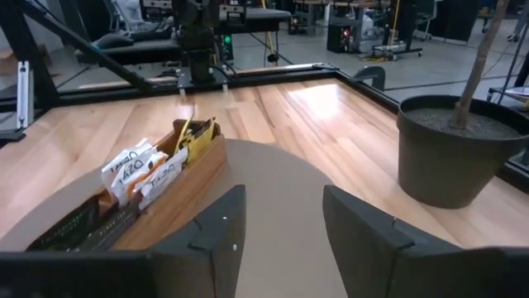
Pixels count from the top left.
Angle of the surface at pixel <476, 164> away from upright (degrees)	10°
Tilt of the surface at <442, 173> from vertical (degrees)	12°
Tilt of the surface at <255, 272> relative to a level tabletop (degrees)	1°
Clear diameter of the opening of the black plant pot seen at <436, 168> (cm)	11.1 cm
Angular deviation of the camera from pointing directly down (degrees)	59°
